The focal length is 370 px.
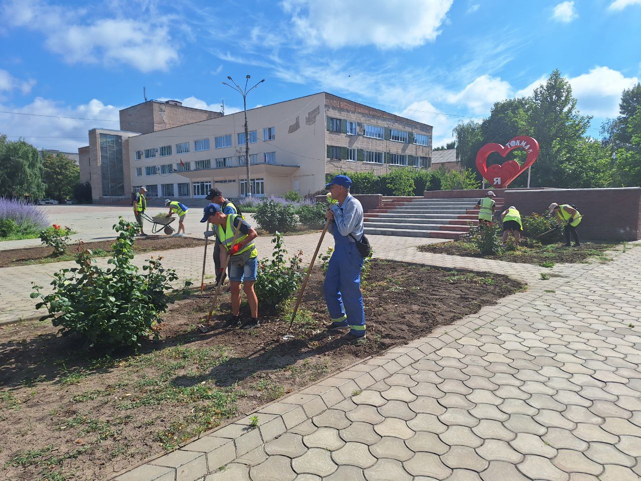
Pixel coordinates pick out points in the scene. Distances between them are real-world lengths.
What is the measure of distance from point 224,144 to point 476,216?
39.5 metres

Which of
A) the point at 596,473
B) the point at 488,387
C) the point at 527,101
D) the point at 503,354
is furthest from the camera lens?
the point at 527,101

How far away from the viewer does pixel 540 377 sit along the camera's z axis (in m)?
3.14

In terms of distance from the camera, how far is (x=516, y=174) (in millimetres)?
19688

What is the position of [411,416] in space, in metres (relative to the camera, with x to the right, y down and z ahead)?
(0.64, 1.24, 2.60)

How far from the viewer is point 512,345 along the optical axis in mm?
3809

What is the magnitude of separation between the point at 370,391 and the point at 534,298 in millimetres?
3784

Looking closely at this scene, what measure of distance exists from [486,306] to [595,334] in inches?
51.7

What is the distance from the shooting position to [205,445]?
227 centimetres

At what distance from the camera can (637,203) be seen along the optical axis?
1139cm

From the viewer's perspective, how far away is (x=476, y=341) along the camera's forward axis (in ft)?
13.0

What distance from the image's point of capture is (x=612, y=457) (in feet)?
7.08

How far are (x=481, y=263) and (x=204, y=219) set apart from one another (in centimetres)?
617

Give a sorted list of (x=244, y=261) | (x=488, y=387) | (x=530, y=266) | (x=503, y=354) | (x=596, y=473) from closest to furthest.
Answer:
1. (x=596, y=473)
2. (x=488, y=387)
3. (x=503, y=354)
4. (x=244, y=261)
5. (x=530, y=266)

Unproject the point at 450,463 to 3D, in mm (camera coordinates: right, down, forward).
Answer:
(754, 1290, 2135)

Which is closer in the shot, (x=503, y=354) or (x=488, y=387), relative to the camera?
(x=488, y=387)

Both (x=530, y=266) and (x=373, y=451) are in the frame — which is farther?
(x=530, y=266)

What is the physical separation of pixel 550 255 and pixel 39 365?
10100mm

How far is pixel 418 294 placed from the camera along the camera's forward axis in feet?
18.8

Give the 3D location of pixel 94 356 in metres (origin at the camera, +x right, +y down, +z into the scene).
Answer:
(-2.23, 1.15, 3.65)

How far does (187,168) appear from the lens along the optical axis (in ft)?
173

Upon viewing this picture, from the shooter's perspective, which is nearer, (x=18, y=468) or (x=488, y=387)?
(x=18, y=468)

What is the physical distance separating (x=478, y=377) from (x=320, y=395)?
55.0 inches
